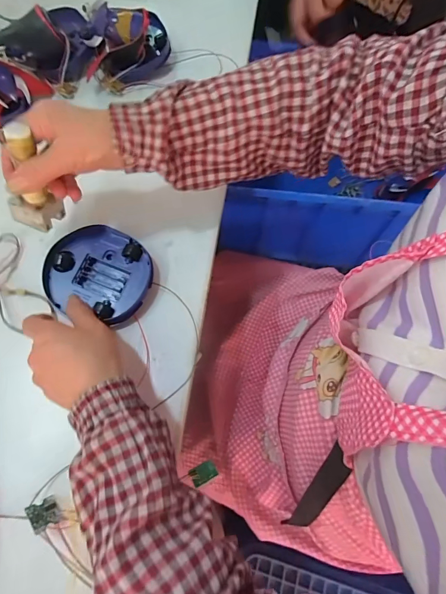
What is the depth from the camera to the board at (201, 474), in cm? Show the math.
Opposite edges: (192, 481), (215, 466)
Real size across the view ≈ 2.6 cm
Size in the image = √((215 − 192)² + (481 − 466)²) = 27 px
Focal length ≈ 350 px
Distance = focal length × real size ÷ size in the image = 350 × 2.6 ÷ 27 = 33.7 cm
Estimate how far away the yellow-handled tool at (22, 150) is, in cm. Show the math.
Opposite edges: (2, 128), (48, 231)
Real size across the view ≈ 10.5 cm
Size in the image = √((48 − 2)² + (231 − 128)²) = 113 px
Distance = focal length × real size ÷ size in the image = 350 × 10.5 ÷ 113 = 32.5 cm
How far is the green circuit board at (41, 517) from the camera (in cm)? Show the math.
Opposite edges: (28, 521), (59, 506)
Real size across the view ≈ 2.9 cm
Size in the image = √((59 − 28)² + (521 − 506)²) = 34 px
Distance = focal length × real size ÷ size in the image = 350 × 2.9 ÷ 34 = 29.9 cm
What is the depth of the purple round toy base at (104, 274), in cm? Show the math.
Opposite edges: (42, 274), (153, 274)
Real size across the view ≈ 11.9 cm
Size in the image = 153 − 42 = 111 px
Distance = focal length × real size ÷ size in the image = 350 × 11.9 ÷ 111 = 37.5 cm
